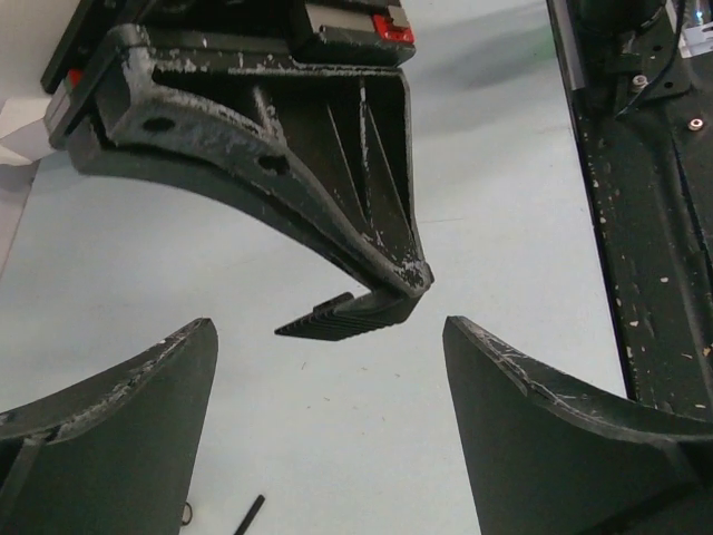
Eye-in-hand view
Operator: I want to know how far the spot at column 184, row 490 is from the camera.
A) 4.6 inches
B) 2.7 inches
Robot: A
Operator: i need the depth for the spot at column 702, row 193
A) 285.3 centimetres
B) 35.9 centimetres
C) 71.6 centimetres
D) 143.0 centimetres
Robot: B
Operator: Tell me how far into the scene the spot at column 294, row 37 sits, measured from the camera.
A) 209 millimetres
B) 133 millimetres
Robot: B
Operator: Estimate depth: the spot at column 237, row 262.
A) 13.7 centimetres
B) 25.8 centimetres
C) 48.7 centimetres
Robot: C
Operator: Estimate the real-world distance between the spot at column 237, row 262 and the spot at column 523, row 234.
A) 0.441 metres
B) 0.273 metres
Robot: B
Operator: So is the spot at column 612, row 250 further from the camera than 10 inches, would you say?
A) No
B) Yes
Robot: B
